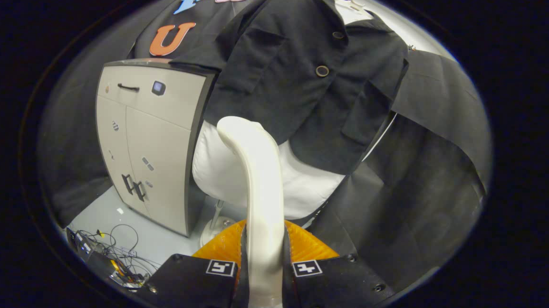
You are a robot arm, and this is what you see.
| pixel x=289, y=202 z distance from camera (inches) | 13.4 |
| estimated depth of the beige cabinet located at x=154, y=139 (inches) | 12.3 |
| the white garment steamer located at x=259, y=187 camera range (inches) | 4.6 |
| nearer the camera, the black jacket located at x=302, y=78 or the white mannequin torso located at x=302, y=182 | black jacket |
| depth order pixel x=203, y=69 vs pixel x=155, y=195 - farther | pixel x=155, y=195 |
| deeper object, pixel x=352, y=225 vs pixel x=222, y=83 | pixel x=352, y=225 |
